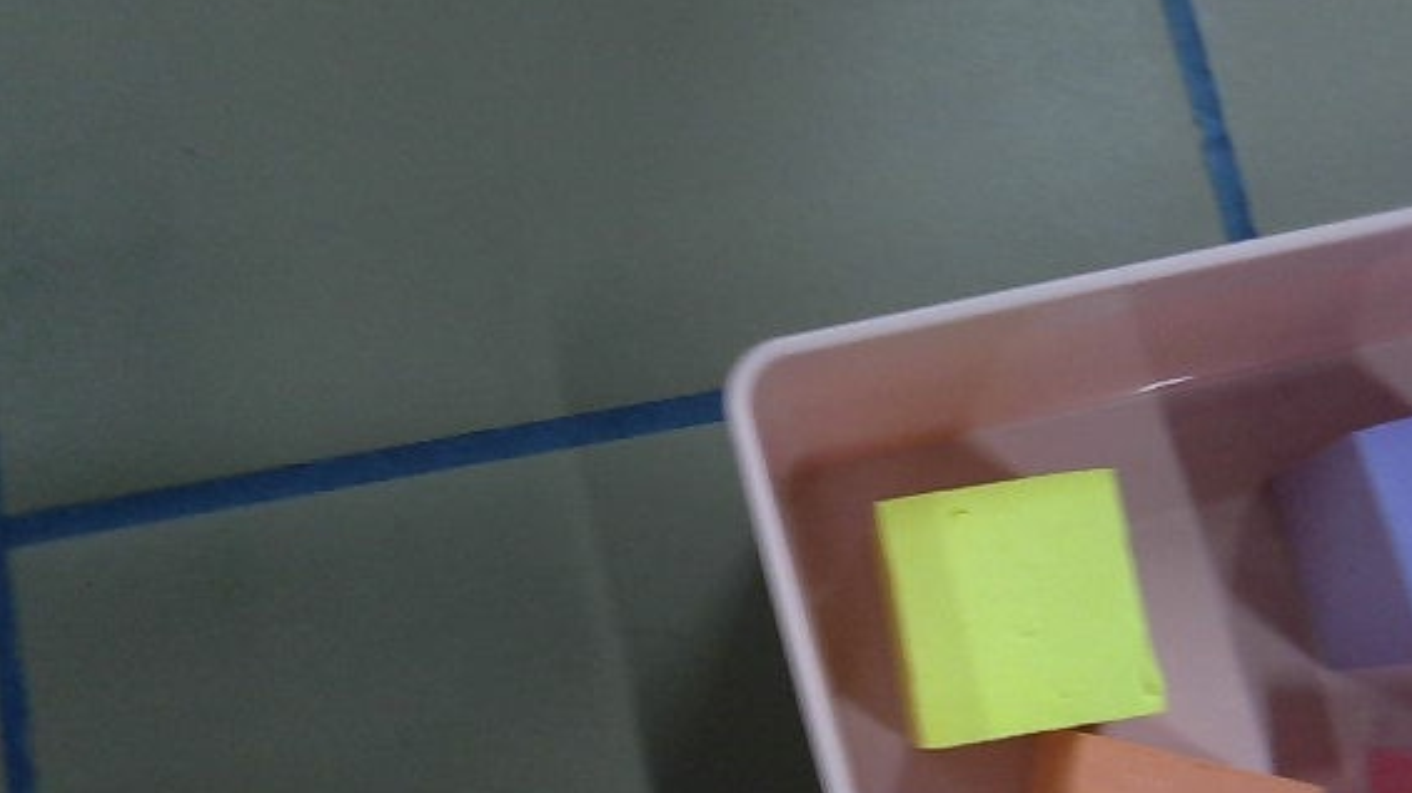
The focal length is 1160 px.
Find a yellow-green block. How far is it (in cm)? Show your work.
Pixel: (1011, 574)
Edge pixels: (1000, 482), (1040, 728)
Span in pixels = √((1040 − 1000)² + (728 − 482)²) = 249 px
True span ≈ 6.1 cm
Depth = focal length × true span / span in pixels = 1160 × 6.1 / 249 = 28.4 cm
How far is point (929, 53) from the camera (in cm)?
37.1
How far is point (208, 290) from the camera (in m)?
0.359
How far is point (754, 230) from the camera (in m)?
0.363
